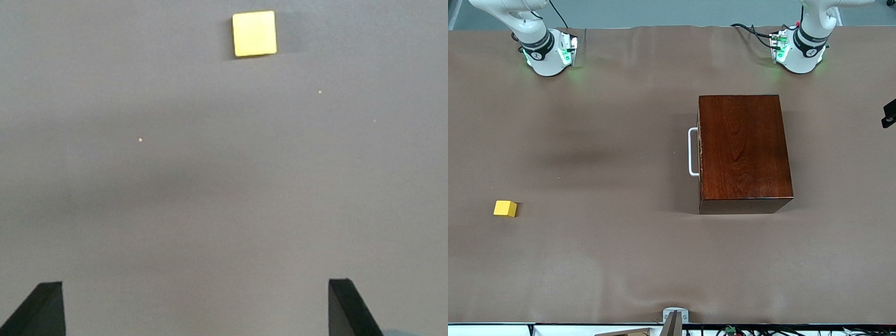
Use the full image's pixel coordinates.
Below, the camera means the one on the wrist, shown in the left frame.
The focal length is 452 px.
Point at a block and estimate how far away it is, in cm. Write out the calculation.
Location: (255, 32)
Endpoints: (252, 11), (256, 56)
Apparent size = √((256 - 252)² + (56 - 11)²) = 45 px
Actual size ≈ 5.3 cm
Depth = focal length · actual size / apparent size = 452 · 5.3 / 45 = 53.2 cm
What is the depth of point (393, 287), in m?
0.635
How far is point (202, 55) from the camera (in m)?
0.585
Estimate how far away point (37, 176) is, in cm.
62.0
